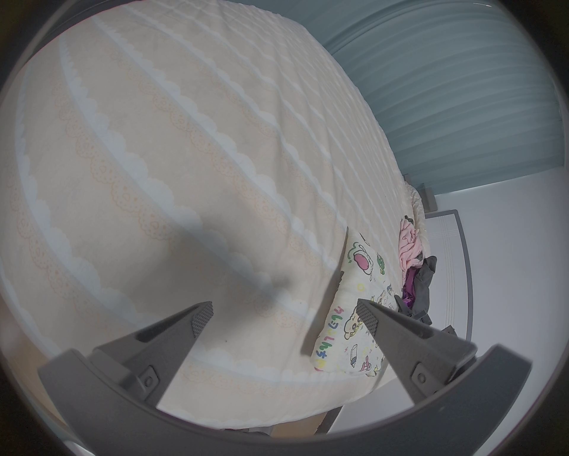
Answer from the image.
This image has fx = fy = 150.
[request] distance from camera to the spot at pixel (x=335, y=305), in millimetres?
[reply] It's roughly 166 millimetres from the lens.
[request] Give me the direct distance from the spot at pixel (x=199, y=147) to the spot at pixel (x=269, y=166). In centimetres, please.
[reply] 7.4 centimetres
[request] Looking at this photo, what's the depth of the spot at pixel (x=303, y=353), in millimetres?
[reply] 151 millimetres or so.
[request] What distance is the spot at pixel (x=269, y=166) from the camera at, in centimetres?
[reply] About 16.1 centimetres.
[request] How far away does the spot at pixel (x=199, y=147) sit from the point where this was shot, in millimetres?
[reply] It's about 115 millimetres away.
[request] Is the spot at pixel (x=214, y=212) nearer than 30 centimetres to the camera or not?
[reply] Yes.
